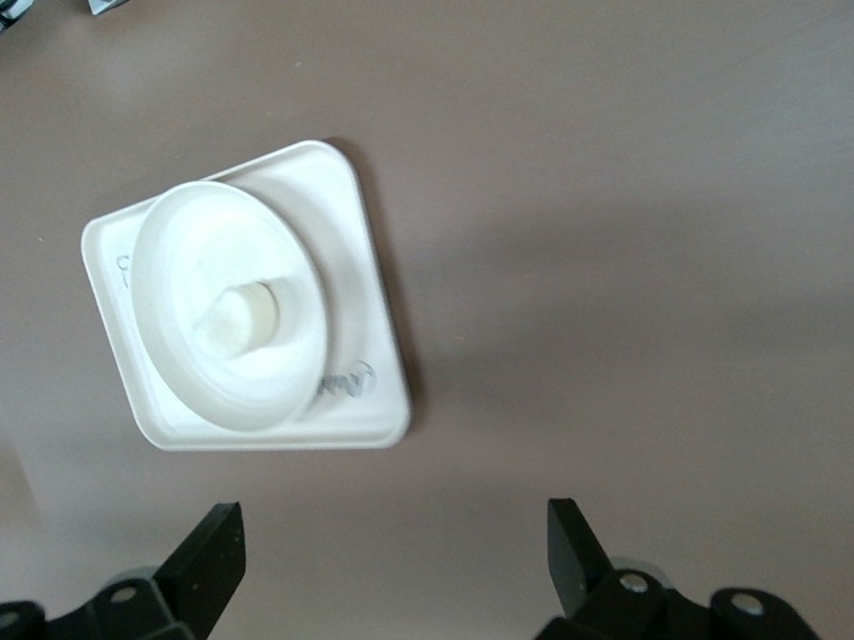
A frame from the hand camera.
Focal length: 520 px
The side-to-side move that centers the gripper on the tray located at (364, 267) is 3.2 centimeters left.
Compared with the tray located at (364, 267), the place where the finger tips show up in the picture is lower.
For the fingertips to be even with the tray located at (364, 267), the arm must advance 20.0 centimeters.
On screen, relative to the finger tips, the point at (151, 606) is lower.
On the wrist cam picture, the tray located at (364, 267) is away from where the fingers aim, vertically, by 7.5 centimeters up.
